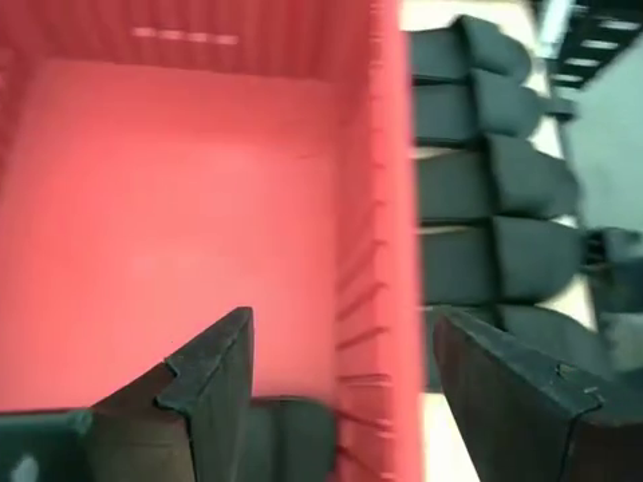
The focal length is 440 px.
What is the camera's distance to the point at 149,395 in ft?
0.20

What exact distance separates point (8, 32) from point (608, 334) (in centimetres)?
79.4

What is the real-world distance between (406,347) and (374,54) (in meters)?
0.25

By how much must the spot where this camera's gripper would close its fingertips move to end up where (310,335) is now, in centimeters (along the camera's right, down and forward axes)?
(-1.9, 8.4, 36.5)

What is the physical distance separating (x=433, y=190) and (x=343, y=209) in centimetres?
12.6

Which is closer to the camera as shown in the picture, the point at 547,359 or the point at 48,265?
the point at 547,359

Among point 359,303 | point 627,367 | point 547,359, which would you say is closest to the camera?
point 547,359

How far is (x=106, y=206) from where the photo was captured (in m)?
0.49

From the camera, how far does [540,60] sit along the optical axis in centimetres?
65.6

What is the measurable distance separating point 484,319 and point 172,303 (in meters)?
0.34

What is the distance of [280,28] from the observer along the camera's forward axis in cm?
50.7

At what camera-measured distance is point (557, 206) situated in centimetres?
54.4

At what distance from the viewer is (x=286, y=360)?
46.3cm

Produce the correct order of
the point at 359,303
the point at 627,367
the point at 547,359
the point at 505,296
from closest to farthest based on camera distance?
the point at 547,359 < the point at 359,303 < the point at 505,296 < the point at 627,367

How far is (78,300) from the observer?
0.46m

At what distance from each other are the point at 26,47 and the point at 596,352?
758 mm

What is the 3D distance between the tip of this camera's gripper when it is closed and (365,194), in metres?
0.28

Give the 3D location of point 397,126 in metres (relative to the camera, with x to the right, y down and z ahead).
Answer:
(0.061, -0.092, 0.354)

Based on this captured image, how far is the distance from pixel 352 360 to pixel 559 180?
0.36 metres

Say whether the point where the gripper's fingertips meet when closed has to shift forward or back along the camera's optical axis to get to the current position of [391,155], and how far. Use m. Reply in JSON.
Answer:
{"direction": "forward", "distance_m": 0.235}

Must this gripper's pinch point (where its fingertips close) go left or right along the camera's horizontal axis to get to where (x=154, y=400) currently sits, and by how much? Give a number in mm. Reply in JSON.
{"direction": "left", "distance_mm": 29}

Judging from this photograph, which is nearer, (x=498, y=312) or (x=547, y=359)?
(x=547, y=359)

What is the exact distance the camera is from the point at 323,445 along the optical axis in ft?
1.35

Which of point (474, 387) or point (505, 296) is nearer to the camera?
point (474, 387)

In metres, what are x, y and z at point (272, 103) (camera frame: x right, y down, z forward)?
(-0.065, -0.180, 0.570)

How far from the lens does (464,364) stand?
8.9 cm

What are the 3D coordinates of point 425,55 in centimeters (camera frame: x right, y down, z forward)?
(14.4, -25.8, 61.0)
